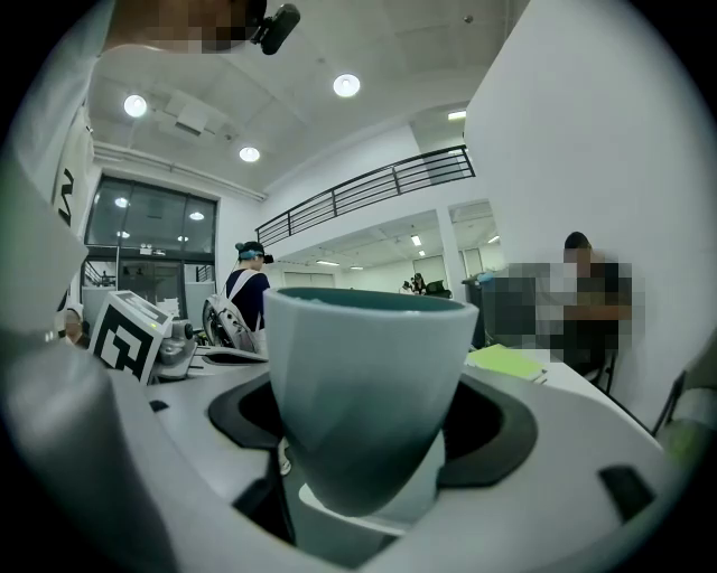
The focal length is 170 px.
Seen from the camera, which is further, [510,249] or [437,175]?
[437,175]

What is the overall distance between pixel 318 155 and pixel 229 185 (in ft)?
9.714

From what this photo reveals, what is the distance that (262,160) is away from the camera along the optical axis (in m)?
3.980

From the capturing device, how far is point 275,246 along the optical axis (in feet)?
14.984

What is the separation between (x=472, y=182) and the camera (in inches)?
96.51

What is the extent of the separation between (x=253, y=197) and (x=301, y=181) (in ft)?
6.816

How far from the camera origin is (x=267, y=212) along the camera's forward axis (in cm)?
498.9

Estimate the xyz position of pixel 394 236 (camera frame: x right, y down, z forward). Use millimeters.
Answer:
(827, -1226, 4288)

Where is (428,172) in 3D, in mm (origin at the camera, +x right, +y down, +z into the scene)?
(1306, -2220, 2920)

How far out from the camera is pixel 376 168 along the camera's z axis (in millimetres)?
3368

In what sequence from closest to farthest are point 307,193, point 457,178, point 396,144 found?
point 457,178
point 396,144
point 307,193

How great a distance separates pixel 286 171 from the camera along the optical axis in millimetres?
4459

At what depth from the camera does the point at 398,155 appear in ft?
10.391

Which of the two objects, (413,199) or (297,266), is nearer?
(413,199)

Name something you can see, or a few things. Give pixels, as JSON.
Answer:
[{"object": "cup", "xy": [370, 381]}]

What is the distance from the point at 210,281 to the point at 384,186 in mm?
5277

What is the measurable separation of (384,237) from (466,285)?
102.94 inches

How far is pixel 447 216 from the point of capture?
267.5 cm
